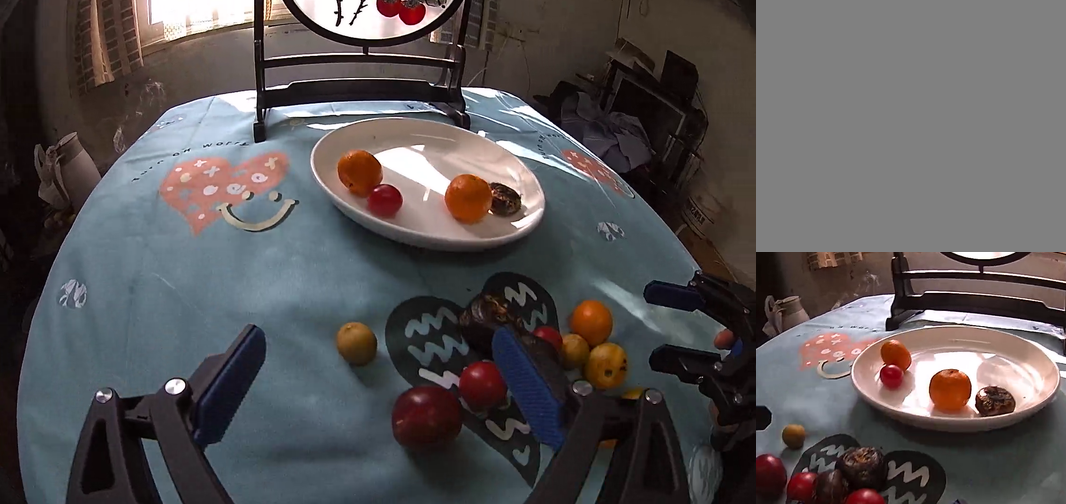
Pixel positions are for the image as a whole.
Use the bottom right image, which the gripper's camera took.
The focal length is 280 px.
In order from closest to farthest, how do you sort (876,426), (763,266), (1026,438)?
(1026,438), (876,426), (763,266)

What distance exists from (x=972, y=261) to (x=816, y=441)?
0.428 m

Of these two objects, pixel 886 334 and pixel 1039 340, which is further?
pixel 886 334

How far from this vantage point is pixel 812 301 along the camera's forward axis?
1.531 metres

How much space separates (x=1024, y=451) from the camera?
0.768ft

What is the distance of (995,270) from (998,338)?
2.529 ft

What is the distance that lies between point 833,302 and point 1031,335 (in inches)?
47.87

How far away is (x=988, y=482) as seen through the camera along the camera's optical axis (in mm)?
208

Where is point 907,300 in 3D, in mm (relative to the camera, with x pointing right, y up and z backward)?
(-4, 168, -583)

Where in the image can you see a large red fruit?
(766, 474)

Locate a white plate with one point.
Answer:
(1041,362)

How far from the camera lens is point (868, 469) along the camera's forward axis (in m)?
0.209

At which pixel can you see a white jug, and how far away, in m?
[787,310], 1.059 m

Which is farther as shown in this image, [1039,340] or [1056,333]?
[1056,333]

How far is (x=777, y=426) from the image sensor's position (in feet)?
0.999

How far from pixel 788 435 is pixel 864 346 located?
0.248 metres

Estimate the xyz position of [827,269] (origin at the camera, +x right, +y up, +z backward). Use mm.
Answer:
(-430, 613, -1388)

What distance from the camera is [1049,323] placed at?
473 mm

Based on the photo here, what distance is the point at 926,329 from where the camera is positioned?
445 millimetres

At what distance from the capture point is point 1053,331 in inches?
20.20
